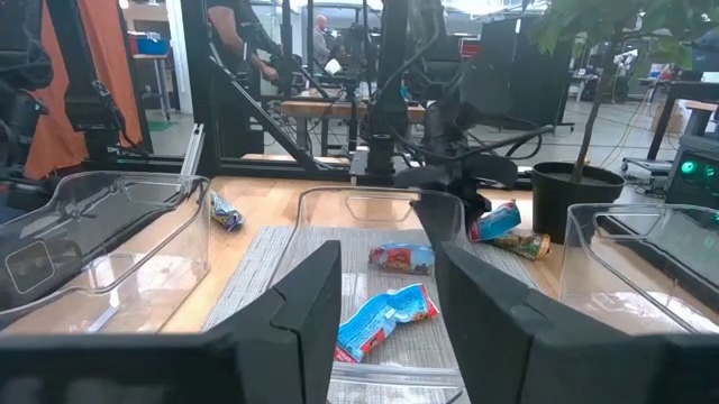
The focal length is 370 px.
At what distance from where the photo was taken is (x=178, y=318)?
344mm

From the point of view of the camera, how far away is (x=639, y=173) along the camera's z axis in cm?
342.7

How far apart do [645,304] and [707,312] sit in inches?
2.52

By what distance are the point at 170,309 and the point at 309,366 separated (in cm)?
34.8

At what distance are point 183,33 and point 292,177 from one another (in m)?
0.340

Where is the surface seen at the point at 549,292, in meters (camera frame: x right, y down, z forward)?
(0.219, 0.104, 0.411)

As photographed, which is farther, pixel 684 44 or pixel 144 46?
pixel 144 46

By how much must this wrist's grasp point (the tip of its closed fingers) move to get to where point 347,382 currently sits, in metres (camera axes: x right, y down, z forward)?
(-0.018, 0.120, 0.168)

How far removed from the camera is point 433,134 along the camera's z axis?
19.39 inches

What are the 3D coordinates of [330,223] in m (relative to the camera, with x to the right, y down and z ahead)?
(-0.042, 0.036, 0.570)

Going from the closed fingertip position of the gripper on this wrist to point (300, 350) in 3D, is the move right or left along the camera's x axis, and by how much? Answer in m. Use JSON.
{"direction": "left", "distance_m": 0.019}

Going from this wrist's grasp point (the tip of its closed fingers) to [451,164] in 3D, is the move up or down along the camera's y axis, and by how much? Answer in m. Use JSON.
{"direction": "up", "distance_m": 0.066}

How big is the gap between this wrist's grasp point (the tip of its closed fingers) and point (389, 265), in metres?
0.340

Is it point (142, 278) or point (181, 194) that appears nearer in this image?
point (142, 278)

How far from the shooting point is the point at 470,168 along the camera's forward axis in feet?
1.531

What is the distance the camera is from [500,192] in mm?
726

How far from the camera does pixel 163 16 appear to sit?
405.1 centimetres

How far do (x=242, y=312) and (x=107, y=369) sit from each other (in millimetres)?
31

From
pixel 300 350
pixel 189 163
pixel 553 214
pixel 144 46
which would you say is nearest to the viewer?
pixel 300 350

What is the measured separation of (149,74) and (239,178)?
13.912 ft

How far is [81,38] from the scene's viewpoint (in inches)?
26.66

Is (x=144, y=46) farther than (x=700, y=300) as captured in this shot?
Yes

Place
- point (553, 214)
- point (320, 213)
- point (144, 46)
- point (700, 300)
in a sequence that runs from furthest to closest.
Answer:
1. point (144, 46)
2. point (320, 213)
3. point (553, 214)
4. point (700, 300)

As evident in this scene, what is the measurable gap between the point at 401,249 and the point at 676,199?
345.1 cm

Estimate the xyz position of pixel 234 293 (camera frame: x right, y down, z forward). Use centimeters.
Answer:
(-13.1, 9.9, 38.6)

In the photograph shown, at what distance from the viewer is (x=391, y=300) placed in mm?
343

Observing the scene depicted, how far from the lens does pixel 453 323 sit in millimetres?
91
